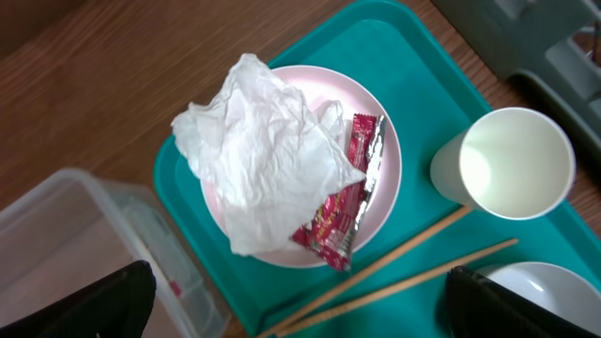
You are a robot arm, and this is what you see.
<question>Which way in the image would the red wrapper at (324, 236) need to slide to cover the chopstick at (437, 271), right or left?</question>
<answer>right</answer>
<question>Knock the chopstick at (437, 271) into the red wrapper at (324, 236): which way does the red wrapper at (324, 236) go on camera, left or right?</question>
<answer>left</answer>
